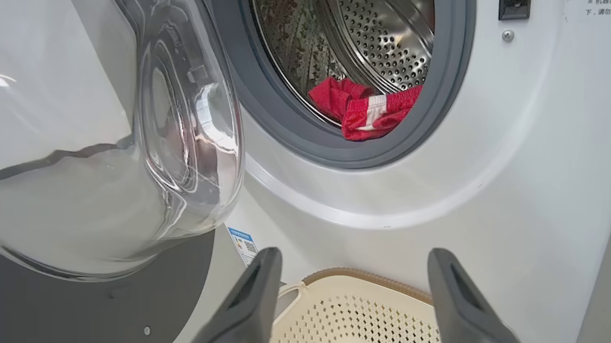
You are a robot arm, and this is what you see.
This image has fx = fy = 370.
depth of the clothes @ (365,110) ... 47.1 cm
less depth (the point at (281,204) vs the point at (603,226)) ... the point at (603,226)
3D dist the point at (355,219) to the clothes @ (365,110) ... 14.2 cm
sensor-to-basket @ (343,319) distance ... 55.9 cm
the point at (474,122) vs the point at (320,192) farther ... the point at (320,192)
